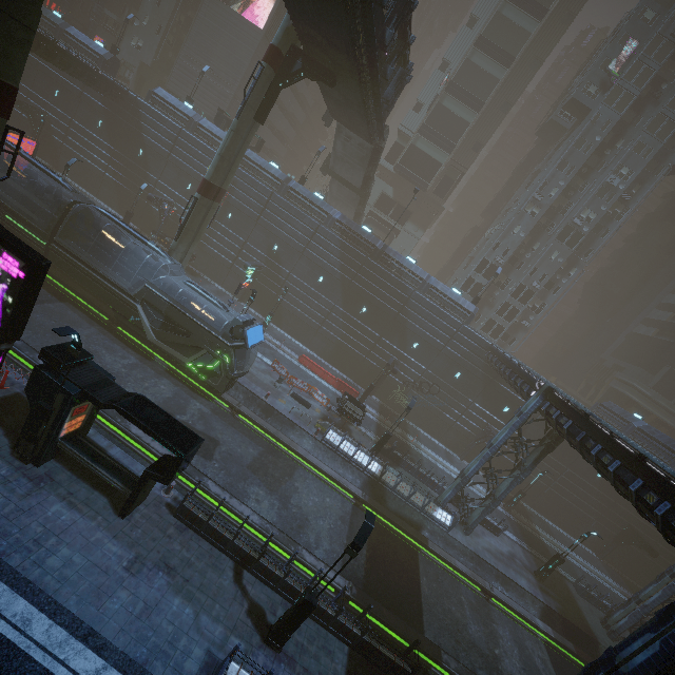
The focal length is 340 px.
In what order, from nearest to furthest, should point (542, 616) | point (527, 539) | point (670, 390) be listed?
point (542, 616) < point (527, 539) < point (670, 390)

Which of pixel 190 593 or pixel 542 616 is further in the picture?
pixel 542 616

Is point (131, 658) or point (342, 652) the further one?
point (342, 652)

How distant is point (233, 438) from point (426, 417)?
2348cm

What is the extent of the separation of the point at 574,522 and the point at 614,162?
141 ft

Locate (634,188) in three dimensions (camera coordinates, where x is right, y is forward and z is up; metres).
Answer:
(37.88, 43.06, 19.04)

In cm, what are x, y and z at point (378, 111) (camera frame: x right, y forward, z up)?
(298, 2477, 1660)

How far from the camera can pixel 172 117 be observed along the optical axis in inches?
1423

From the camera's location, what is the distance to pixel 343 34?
54.5 feet

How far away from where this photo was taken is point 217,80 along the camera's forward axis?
44.8 m

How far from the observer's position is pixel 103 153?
3772cm

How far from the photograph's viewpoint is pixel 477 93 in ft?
148

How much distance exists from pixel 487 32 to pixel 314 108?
26.8 meters

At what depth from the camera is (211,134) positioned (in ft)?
118

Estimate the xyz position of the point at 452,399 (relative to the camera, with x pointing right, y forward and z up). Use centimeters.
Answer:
(1237, 3616, -661)

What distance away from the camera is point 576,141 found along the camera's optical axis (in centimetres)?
4200

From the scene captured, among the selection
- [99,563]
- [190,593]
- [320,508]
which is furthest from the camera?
[320,508]

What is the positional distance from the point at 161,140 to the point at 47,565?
3988 cm

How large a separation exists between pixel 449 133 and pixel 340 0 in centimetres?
3817

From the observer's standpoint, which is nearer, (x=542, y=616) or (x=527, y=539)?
(x=542, y=616)

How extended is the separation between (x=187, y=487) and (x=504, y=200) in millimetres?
64444

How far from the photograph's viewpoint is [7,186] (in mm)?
23734

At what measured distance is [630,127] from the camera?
4191 centimetres
